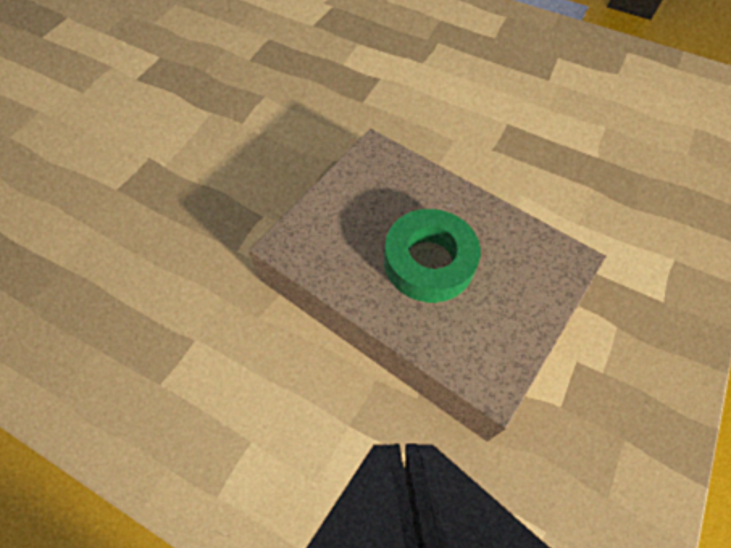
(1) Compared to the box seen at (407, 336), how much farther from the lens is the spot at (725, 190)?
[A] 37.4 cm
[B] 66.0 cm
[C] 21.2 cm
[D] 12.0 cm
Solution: D
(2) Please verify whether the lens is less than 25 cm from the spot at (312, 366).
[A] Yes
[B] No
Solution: B
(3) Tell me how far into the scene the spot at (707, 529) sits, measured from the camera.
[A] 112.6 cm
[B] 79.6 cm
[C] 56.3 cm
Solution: A
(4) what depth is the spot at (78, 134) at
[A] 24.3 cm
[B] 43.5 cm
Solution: B
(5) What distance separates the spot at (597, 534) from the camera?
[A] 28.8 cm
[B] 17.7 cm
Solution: A
